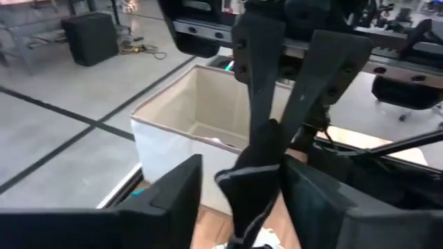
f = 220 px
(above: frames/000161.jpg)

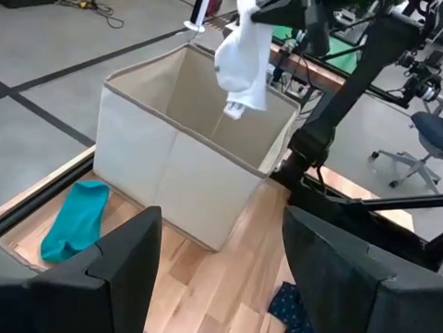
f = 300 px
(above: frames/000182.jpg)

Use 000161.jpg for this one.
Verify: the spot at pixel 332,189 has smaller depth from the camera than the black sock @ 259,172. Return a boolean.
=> True
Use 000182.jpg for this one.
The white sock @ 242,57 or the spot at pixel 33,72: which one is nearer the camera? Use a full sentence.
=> Between the spot at pixel 33,72 and the white sock @ 242,57, the nearer to the camera turns out to be the white sock @ 242,57.
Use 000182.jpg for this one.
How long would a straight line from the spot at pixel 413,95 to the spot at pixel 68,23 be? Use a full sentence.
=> The straight-line distance between the spot at pixel 413,95 and the spot at pixel 68,23 is 302 cm.
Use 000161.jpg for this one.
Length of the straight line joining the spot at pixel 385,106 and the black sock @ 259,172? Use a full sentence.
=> The segment joining the spot at pixel 385,106 and the black sock @ 259,172 has a length of 319 cm.
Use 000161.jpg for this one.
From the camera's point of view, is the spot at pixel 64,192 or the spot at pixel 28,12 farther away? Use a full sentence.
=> As for the spot at pixel 28,12 and the spot at pixel 64,192, the farther away is the spot at pixel 28,12.
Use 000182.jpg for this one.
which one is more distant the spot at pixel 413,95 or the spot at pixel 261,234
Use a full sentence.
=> From the camera's viewpoint, the farther of the spot at pixel 413,95 and the spot at pixel 261,234 is the spot at pixel 413,95.
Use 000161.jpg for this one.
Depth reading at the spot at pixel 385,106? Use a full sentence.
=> In camera coordinates, the spot at pixel 385,106 has a depth of 264 cm.
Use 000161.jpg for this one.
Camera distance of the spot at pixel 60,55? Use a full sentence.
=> Judging by eye, the spot at pixel 60,55 is 323 cm from the camera.
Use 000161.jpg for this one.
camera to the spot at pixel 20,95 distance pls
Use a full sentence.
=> The distance between the lens and the spot at pixel 20,95 is 239 cm.
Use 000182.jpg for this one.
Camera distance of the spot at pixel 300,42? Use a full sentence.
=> The spot at pixel 300,42 is at a depth of 168 cm.
